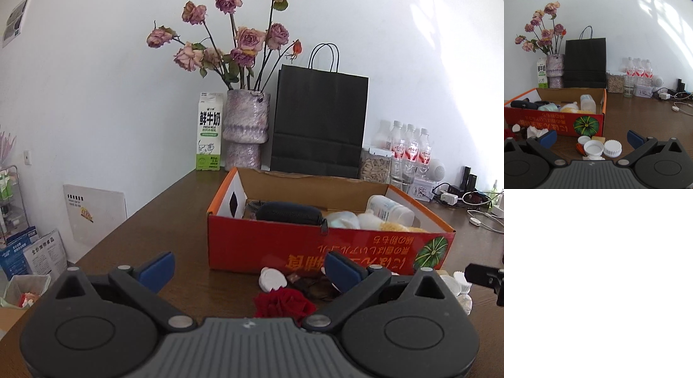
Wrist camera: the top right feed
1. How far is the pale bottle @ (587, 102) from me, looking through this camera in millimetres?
Approx. 304 mm
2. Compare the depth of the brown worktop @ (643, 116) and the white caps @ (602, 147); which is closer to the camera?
The white caps
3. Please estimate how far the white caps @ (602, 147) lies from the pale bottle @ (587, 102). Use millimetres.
Approx. 141 mm
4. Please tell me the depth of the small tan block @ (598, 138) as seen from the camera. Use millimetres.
Approx. 230 mm
